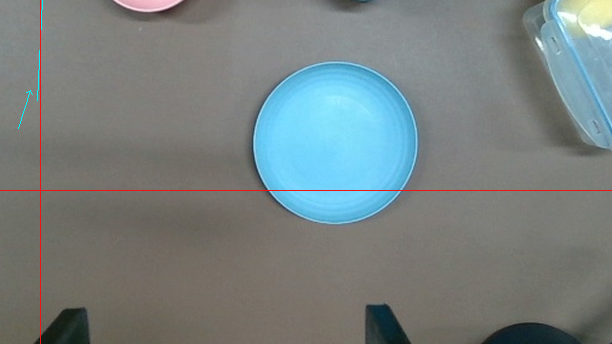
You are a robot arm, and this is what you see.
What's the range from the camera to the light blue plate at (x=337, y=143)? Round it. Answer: 59 cm
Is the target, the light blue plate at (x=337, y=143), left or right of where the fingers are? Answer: Right
